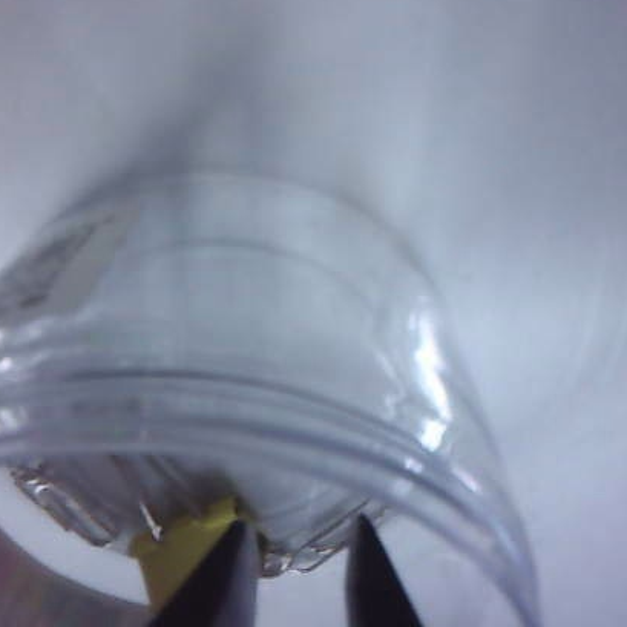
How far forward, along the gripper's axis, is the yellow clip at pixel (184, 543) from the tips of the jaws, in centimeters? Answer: Close to 3.7 centimeters.
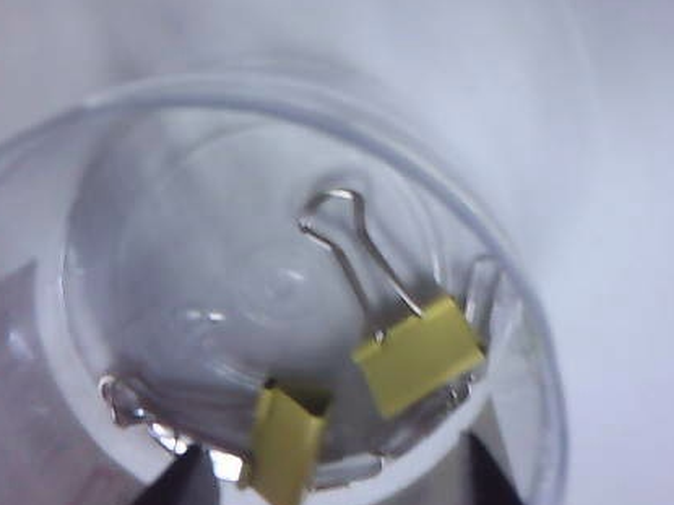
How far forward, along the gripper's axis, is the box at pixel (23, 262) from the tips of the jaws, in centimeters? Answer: Close to 6.2 centimeters.
